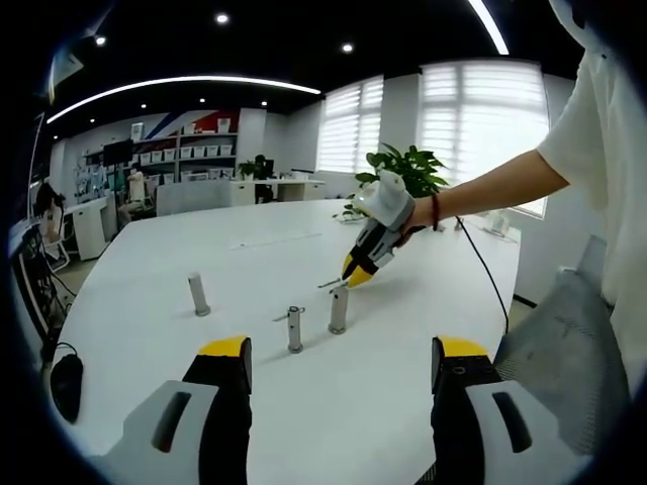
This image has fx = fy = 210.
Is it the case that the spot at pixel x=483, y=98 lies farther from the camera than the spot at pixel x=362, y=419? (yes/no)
yes
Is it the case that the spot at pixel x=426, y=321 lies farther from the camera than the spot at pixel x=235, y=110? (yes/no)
no
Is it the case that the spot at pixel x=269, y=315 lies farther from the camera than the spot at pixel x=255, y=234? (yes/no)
no
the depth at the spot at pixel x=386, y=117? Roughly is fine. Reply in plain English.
2.66 metres from the camera.
